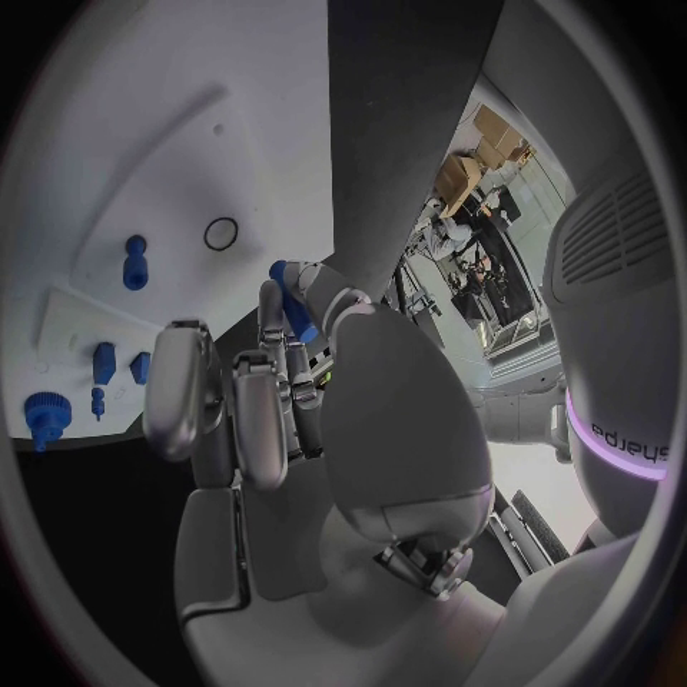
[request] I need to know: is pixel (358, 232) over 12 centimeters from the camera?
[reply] yes
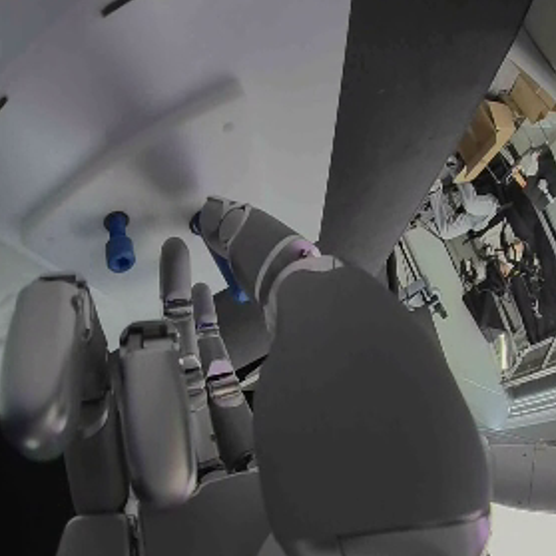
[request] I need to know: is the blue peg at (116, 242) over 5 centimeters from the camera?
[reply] yes
